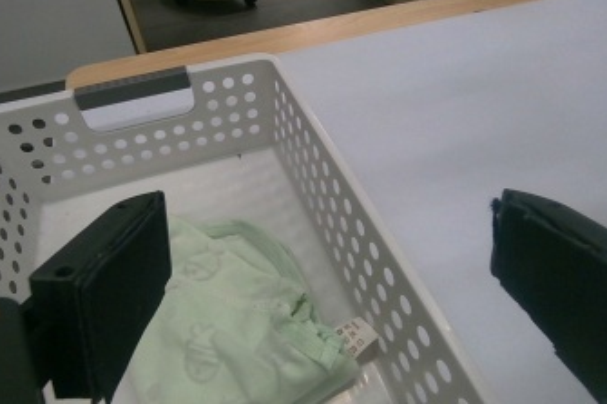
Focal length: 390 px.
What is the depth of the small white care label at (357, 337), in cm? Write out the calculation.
True size ≈ 1.8 cm
Endpoints: (346, 324), (366, 347)
Size in pixels = √((366 − 346)² + (347 − 324)²) = 30 px
Depth = focal length × true size ÷ size in pixels = 390 × 1.8 ÷ 30 = 23.4 cm
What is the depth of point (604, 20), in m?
0.476
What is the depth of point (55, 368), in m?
0.062
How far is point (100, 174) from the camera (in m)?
0.305
